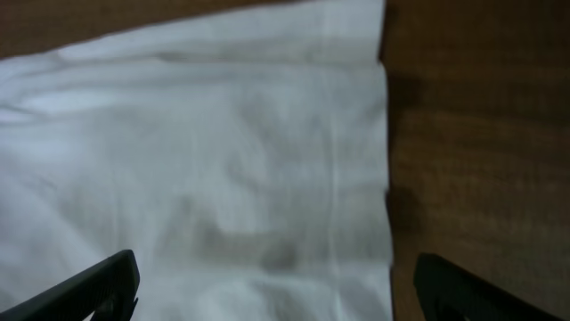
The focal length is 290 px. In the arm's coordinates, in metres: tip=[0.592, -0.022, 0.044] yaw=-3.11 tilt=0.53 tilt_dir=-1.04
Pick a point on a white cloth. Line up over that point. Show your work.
White cloth: pixel (192, 128)
Where the gripper would land: (309, 234)
Gap right in the picture ~ -0.067 m
Gap up in the picture ~ 0.054 m
Picture right, in the arm's axes = (cos(yaw), sin(yaw)) = (cos(-3.11), sin(-3.11)) = (-1.000, -0.032)
Picture up, in the arm's axes = (-sin(yaw), cos(yaw)) = (0.032, -1.000)
Move = gap right * picture right + gap up * picture up = -0.067 * (-1.000, -0.032) + 0.054 * (0.032, -1.000) = (0.069, -0.052) m
Target = tip + move = (0.592, -0.022) + (0.069, -0.052) = (0.661, -0.074) m
Length of the move = sqrt(0.069**2 + (-0.052)**2) = 0.086 m
Already lined up (within 0.02 m)? 0.086 >= 0.02, so no
